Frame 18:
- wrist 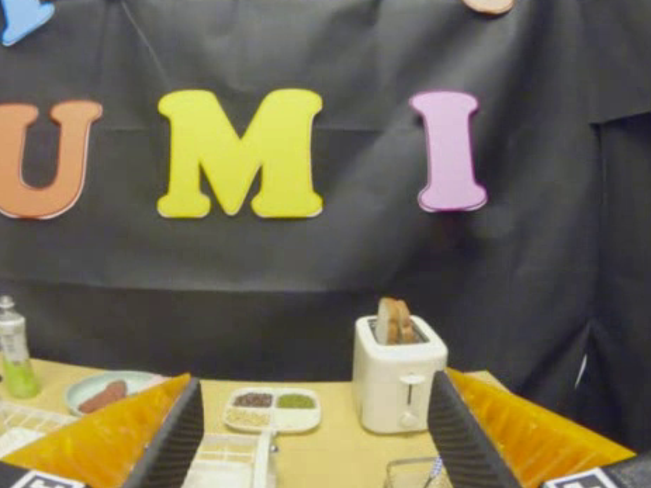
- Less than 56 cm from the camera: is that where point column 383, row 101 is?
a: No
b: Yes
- a
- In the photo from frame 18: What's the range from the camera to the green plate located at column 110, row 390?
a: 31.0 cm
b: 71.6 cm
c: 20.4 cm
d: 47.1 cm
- b
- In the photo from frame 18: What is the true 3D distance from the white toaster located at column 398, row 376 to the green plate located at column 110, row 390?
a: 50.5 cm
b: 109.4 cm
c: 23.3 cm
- a
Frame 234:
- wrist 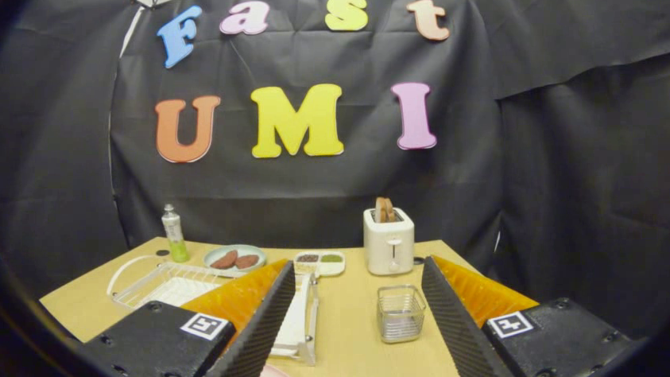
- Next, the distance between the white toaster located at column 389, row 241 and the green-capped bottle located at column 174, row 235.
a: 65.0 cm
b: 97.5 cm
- a
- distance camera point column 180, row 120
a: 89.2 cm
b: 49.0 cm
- a
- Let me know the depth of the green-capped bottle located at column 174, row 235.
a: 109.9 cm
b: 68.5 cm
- b
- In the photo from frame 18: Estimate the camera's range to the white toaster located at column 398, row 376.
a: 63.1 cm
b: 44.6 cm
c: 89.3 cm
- a
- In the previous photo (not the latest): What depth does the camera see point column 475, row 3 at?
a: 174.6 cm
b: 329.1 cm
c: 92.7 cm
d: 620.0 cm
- c
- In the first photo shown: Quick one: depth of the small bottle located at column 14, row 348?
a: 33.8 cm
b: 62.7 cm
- b
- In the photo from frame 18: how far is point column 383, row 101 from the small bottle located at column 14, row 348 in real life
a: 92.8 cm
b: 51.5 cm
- a
